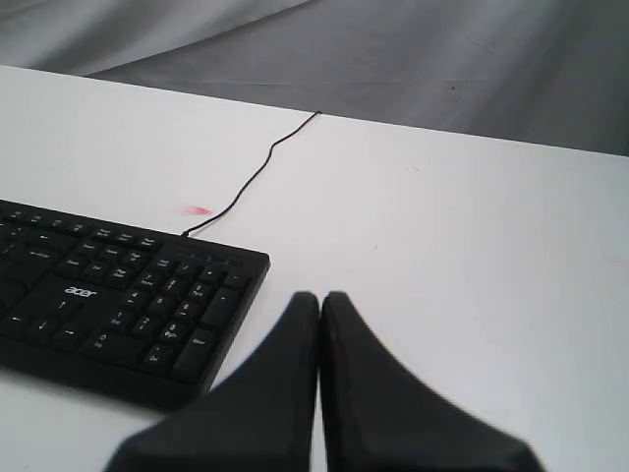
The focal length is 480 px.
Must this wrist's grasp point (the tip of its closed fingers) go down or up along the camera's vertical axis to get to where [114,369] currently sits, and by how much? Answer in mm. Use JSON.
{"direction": "down", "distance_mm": 55}

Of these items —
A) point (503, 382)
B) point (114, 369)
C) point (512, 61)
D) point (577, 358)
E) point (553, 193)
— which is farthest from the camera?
point (512, 61)

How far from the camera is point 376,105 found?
1.241 meters

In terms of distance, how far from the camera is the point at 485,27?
1098 mm

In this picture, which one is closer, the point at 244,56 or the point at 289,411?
the point at 289,411

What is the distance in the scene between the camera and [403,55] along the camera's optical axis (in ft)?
3.820

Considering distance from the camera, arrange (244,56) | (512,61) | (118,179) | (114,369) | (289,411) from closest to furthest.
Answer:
(289,411) < (114,369) < (118,179) < (512,61) < (244,56)

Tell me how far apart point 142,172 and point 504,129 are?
0.966 m

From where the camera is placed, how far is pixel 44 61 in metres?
1.321

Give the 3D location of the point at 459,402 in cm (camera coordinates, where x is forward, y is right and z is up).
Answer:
(30.9, 9.2, -11.8)

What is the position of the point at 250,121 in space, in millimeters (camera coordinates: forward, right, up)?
(659, -87, 129)

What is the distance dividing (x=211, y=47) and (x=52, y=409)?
1.083m

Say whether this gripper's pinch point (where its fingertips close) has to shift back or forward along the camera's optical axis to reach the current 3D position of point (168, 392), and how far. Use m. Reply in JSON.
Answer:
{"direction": "forward", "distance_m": 0.156}

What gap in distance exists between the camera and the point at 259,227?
451mm

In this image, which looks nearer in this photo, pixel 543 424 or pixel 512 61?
pixel 543 424

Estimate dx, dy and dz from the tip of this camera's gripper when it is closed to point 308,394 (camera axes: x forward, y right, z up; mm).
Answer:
(-41, -3, 5)

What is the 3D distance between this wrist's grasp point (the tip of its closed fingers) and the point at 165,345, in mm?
202

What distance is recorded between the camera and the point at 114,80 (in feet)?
4.360

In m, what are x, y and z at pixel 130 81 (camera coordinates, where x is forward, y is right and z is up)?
(1.322, -0.497, 0.366)

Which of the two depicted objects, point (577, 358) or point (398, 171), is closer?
point (577, 358)

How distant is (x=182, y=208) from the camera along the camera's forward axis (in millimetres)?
467

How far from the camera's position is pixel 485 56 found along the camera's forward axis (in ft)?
3.710

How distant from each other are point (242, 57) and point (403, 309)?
3.273 ft

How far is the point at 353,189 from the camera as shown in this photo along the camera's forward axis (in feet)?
1.720

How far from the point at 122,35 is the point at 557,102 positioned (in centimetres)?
108.1

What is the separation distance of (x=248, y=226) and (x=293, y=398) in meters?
0.386

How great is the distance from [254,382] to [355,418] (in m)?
0.020
